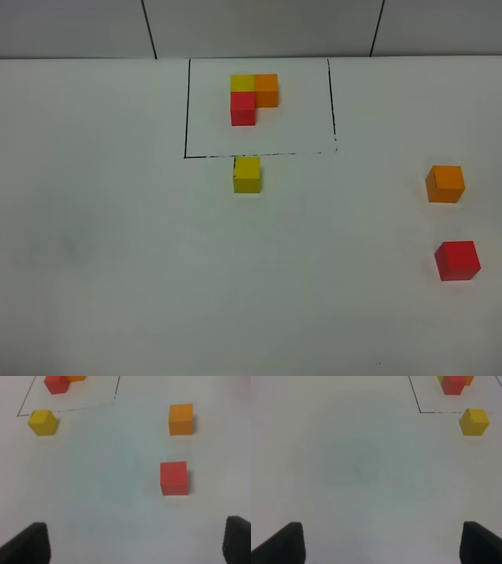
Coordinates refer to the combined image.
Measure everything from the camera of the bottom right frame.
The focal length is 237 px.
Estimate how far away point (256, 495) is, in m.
0.37
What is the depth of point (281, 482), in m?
0.39
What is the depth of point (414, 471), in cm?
43.2
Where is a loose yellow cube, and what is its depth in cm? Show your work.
Pixel: (473, 422)
Endpoints: (459, 422), (489, 422)
Apparent size = 489 − 459 = 30 px
Real size ≈ 6.1 cm
Distance from the camera = focal length × real size / apparent size = 237 × 6.1 / 30 = 48.2 cm
